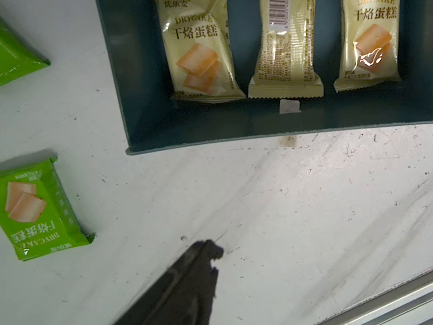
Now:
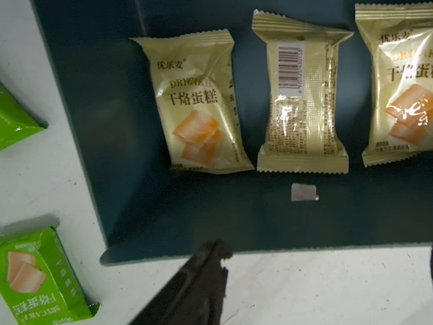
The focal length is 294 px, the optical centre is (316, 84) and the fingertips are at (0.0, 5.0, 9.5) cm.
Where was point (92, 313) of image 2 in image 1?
[88, 241]
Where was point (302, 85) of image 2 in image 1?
[288, 22]
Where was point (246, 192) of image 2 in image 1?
[237, 117]
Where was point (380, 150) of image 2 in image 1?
[348, 78]
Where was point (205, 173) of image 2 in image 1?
[202, 102]
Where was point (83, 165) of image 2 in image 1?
[113, 78]
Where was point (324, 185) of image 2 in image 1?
[304, 104]
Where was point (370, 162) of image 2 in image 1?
[340, 88]
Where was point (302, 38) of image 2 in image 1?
out of view
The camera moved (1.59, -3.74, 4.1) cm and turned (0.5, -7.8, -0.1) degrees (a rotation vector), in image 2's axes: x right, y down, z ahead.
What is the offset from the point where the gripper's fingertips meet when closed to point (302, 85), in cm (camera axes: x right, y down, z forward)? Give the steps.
Same point in image 1: (288, 22)
Lens distortion: small, but non-square pixels can throw off triangulation
Depth ≈ 16.0 cm
Right of the camera = (x - centre x) · depth / focal length = (302 - 316) · 16.0 / 294 = -0.8 cm
Down from the camera = (y - centre y) · depth / focal length = (85 - 84) · 16.0 / 294 = 0.1 cm
Offset = (right, down, depth) - fingertips = (-0.8, 0.1, 16.0) - (0.0, 5.0, 9.5) = (-0.8, -4.9, 6.5) cm
If I closed now, would that point be between the fingertips? no
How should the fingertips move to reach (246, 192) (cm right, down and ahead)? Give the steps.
Same point in image 1: (237, 117)
Lens distortion: small
With the camera's turn undone = (237, 117) rotated by (-0.5, 7.8, 0.1) degrees = (279, 119)
Parallax in y = 119 - 192 = -73 px
Pixels from centre = 119 - 84 = 35 px
Depth = (focal length · move down - pixels from centre · move ahead) / parallax = (294 · (-3.74) - 35 · 4.1) / (-73) = (-1099.56 - 143.5) / (-73) = -1243.06 / (-73) = 17.0 cm
Right of the camera ≈ -4.1 cm
Down from the camera ≈ 5.9 cm
Offset = (right, down, depth) - fingertips = (-4.1, 5.9, 17.0) - (0.0, 5.0, 9.5) = (-4.1, 0.9, 7.5) cm
If I closed now, would that point be between the fingertips? no
